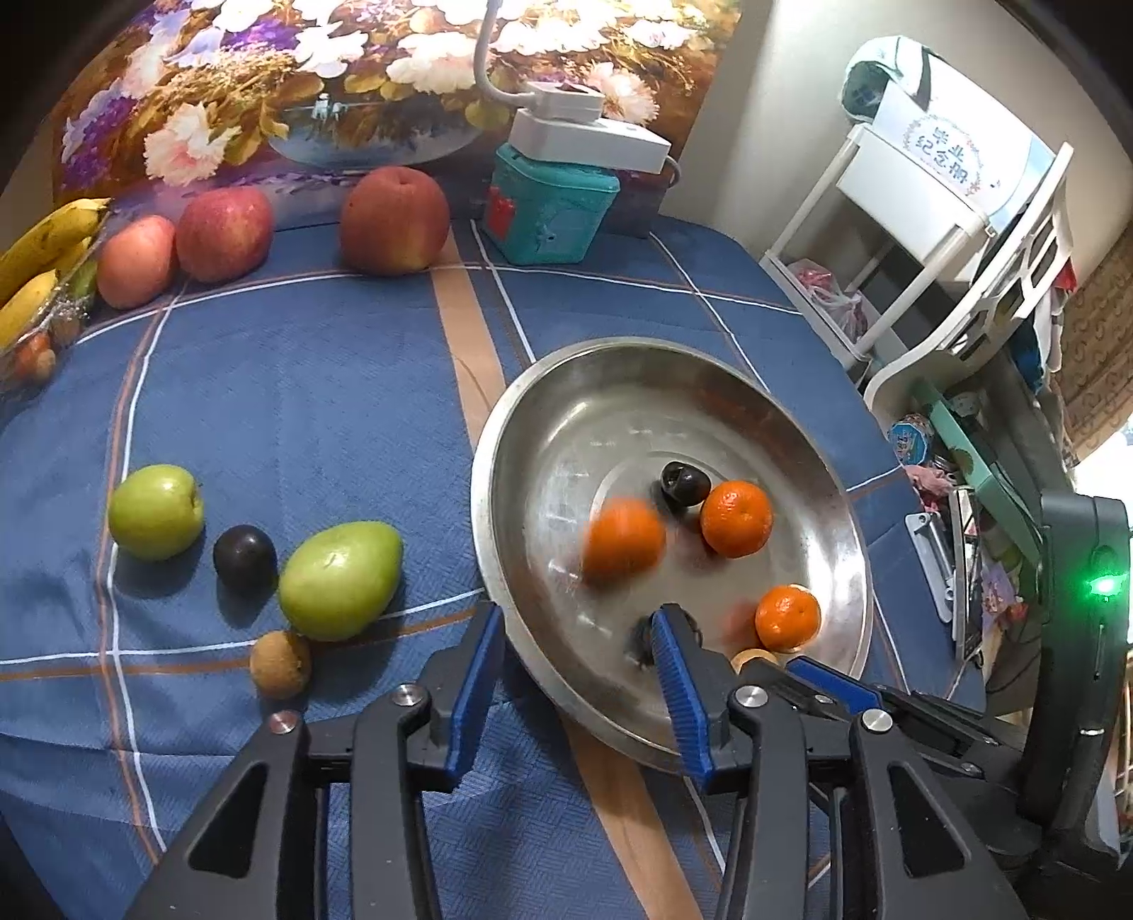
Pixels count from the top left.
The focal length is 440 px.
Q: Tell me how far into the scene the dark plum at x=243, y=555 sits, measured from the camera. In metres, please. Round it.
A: It's about 0.13 metres away.
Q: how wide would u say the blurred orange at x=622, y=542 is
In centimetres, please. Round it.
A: The blurred orange at x=622, y=542: about 3 centimetres.
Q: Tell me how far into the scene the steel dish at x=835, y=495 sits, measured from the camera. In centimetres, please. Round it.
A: About 24 centimetres from the camera.
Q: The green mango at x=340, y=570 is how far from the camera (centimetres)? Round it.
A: It's about 13 centimetres away.
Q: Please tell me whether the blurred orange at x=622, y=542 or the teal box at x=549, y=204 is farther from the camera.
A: Probably the teal box.
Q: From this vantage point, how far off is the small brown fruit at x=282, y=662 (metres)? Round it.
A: I'd say 0.12 metres.
